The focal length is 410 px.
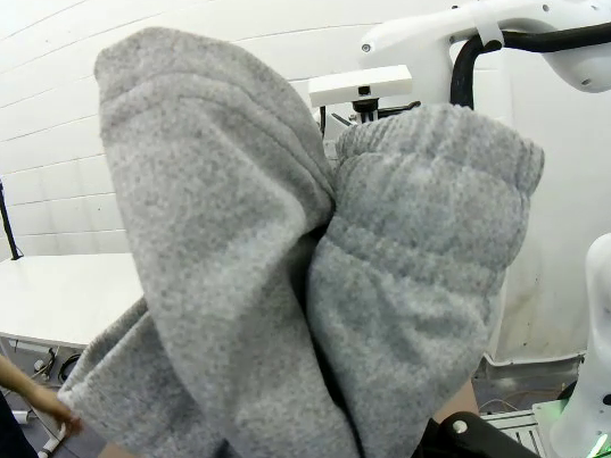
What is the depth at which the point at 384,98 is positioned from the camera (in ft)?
0.961

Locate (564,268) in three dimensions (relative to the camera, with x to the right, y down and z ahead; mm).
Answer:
(1161, 168, 1581)

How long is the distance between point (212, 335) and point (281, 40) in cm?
165.0

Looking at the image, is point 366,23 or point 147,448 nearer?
point 147,448

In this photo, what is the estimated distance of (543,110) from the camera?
1.396m

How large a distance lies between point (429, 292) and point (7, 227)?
6.562 ft

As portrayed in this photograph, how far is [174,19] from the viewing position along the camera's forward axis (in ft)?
4.980

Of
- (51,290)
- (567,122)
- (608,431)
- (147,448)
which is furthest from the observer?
(567,122)

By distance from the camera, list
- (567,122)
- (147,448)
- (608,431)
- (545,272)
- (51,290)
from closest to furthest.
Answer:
(147,448), (608,431), (51,290), (567,122), (545,272)

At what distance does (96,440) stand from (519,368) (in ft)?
6.830

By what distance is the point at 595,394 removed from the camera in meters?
0.502

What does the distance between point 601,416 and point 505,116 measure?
1244 millimetres

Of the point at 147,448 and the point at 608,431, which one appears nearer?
the point at 147,448

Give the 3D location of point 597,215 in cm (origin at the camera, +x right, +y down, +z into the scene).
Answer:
(128.4, -7.0, 148.6)

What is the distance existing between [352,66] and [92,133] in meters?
1.208

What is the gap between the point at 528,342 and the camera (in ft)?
5.620

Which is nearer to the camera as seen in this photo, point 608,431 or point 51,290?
point 608,431

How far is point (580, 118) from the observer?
1374 millimetres

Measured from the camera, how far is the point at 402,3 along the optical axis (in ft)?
4.716

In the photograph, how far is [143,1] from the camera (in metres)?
1.495

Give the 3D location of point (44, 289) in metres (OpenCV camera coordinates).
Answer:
(-0.880, 0.199, 1.188)

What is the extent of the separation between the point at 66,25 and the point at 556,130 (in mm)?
2207

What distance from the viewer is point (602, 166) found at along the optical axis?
141.8 centimetres
